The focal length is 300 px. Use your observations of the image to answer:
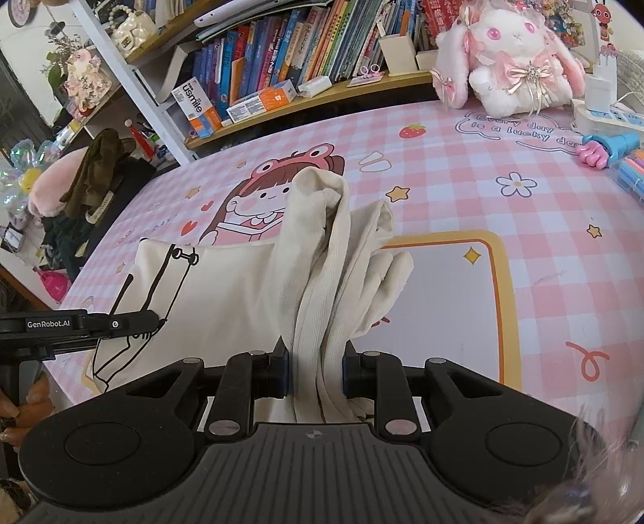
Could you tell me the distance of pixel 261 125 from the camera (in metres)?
0.617

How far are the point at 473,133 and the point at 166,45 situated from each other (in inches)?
28.80

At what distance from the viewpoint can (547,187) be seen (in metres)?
0.220

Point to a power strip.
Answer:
[603, 117]

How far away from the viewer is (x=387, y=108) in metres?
0.445

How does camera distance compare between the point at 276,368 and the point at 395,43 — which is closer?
the point at 276,368

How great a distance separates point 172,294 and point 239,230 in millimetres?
172

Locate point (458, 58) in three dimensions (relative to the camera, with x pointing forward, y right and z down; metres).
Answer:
(0.296, 0.198, -0.282)

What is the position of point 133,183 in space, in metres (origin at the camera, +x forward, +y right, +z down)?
(0.749, -0.521, -0.247)

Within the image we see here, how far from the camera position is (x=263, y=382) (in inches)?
3.60

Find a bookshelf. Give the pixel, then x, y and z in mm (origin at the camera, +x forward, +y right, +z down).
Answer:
(306, 53), at (488, -10, -427)

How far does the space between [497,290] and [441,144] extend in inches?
8.49

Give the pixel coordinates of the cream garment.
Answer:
[226,290]

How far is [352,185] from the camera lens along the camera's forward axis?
33.8 centimetres

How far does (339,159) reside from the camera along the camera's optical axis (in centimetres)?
38.9

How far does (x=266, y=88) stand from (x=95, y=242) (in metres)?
0.580

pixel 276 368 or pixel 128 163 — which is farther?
pixel 128 163

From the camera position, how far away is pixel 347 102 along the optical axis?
0.495 meters

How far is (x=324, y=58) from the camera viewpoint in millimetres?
487

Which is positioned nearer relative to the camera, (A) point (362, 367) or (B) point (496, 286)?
(A) point (362, 367)
